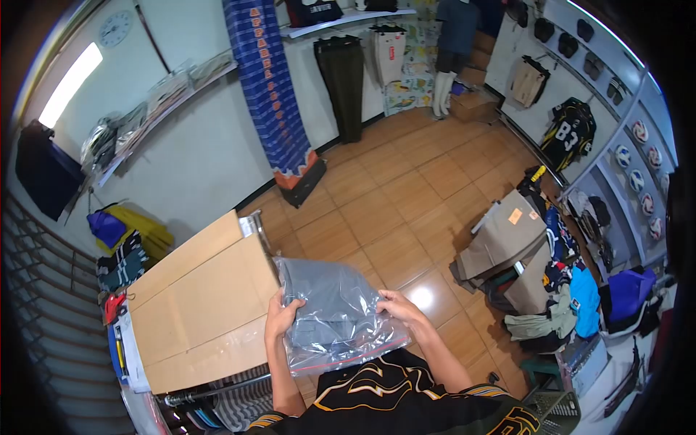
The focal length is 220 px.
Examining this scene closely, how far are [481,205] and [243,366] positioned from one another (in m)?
1.919

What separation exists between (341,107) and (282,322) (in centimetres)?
162.6

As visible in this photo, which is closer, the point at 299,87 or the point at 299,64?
the point at 299,64

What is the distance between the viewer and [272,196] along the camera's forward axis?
1.950 metres

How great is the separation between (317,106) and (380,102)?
0.705 metres

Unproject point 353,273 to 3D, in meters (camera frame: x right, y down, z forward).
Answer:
(0.029, 0.150, 0.656)

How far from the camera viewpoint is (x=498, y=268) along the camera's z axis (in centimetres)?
108.4

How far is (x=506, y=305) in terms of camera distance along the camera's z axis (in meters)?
1.159

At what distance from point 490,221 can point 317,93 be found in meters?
1.644

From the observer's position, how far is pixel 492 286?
50.18 inches

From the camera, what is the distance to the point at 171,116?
1.037 metres

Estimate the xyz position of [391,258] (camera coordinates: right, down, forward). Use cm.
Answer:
(34.5, 25.2, 156.7)

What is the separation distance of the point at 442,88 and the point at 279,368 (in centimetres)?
253.5

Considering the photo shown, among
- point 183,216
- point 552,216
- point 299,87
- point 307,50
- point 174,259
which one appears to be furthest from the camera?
point 183,216

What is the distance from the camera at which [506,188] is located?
1.683m

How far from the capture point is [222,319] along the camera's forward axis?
554mm

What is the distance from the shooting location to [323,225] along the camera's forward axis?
1.756 m

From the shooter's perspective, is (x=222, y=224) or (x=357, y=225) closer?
(x=222, y=224)

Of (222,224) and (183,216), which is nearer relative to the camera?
(222,224)

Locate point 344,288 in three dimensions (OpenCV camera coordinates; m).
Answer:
(0.002, 0.177, 0.585)

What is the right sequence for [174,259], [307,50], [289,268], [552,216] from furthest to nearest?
[307,50] → [552,216] → [174,259] → [289,268]

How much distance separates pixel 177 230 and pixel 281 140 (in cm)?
140.8

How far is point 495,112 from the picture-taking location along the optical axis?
193.7 centimetres
